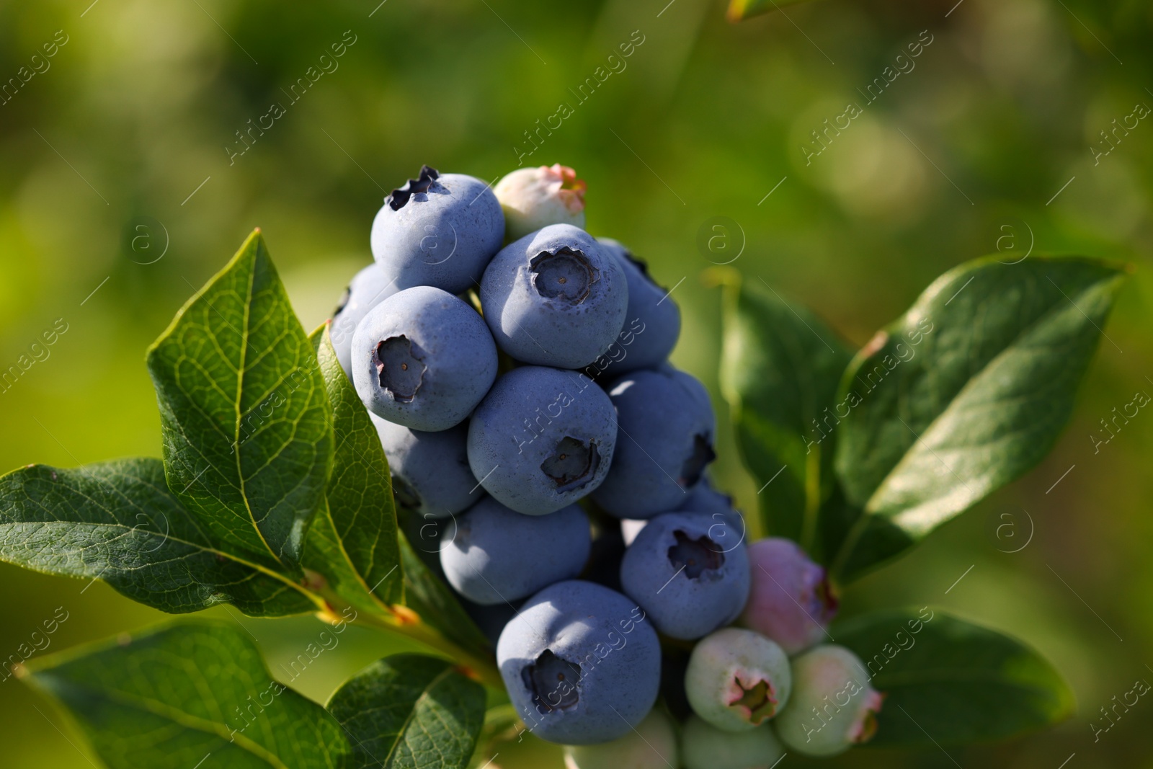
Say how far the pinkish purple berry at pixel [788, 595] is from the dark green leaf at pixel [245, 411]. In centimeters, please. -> 6.3 centimetres.
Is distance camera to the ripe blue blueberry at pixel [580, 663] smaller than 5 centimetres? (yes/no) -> No.
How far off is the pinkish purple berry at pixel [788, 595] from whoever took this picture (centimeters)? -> 12.5 centimetres.
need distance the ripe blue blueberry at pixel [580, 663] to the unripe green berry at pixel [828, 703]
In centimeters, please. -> 3.0 centimetres.
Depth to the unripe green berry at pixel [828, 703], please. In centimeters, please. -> 12.0 centimetres.
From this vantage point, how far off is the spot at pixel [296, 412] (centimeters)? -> 10.1 centimetres.
